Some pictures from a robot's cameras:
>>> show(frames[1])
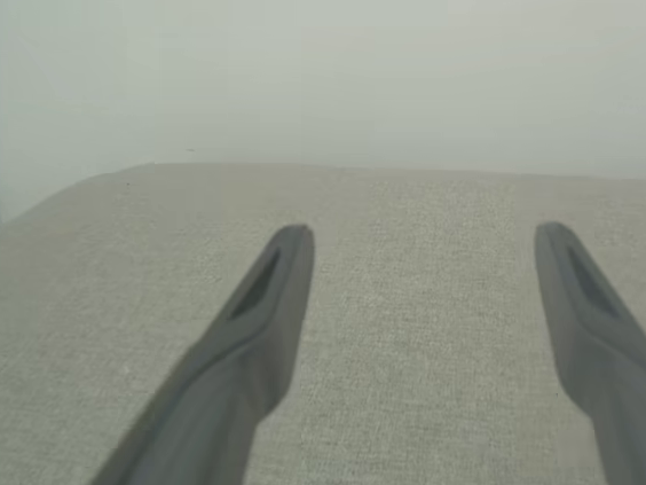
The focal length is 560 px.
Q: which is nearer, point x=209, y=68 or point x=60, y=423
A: point x=60, y=423
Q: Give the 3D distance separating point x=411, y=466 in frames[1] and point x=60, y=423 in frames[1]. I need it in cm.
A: 15.9
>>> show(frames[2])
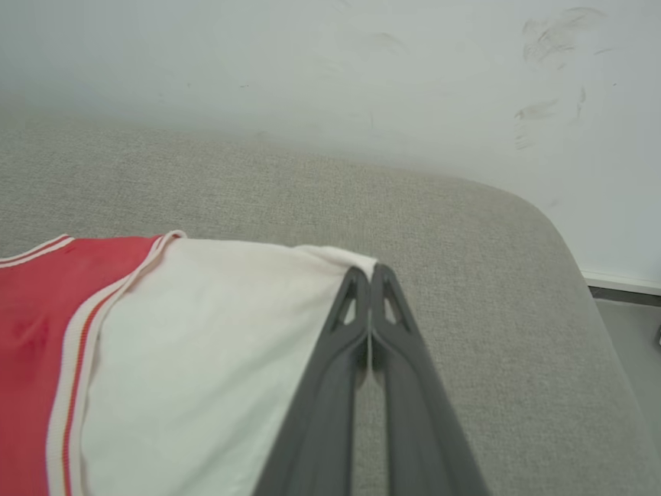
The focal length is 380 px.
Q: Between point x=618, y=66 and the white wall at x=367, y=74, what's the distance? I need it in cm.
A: 30.3
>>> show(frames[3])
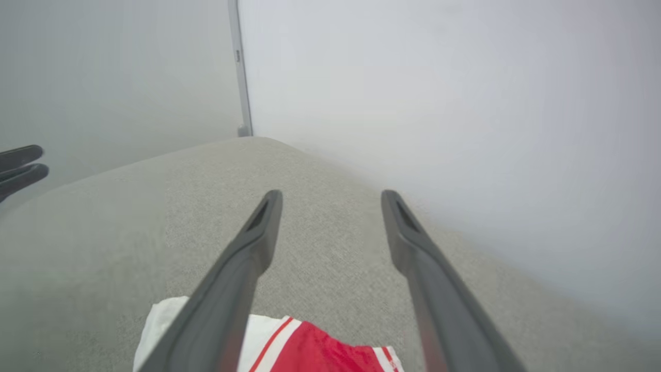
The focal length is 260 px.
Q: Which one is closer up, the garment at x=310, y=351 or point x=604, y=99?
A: garment at x=310, y=351
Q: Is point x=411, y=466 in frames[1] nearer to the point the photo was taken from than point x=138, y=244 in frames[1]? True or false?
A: true
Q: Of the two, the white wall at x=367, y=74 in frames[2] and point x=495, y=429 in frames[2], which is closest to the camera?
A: point x=495, y=429 in frames[2]
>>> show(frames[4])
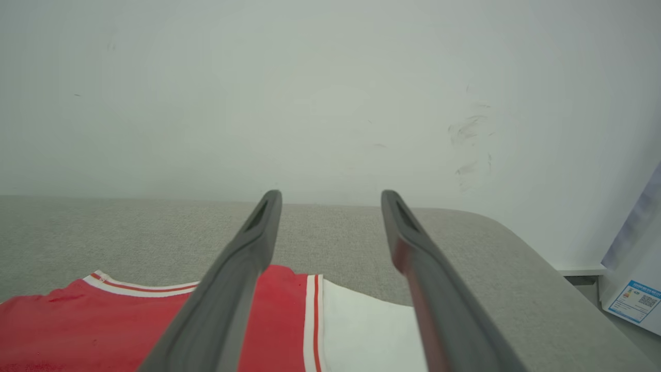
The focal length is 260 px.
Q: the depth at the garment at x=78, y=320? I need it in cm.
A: 20.2
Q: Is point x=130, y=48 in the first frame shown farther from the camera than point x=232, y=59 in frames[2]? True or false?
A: true
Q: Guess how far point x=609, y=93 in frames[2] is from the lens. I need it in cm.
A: 43.8
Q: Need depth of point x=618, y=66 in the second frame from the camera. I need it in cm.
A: 41.3
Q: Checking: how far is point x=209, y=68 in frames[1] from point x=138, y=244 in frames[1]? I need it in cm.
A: 32.5
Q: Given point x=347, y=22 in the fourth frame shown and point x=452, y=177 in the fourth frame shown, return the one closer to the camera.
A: point x=347, y=22 in the fourth frame shown
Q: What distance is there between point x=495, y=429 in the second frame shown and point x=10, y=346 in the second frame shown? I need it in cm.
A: 26.8
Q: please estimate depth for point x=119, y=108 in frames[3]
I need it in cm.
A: 71.5
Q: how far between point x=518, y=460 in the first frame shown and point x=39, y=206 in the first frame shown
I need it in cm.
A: 43.7
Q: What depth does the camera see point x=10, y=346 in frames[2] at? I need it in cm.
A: 19.7
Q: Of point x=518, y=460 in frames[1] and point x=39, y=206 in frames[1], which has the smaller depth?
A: point x=518, y=460 in frames[1]
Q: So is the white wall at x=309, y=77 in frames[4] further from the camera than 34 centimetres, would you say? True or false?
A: true
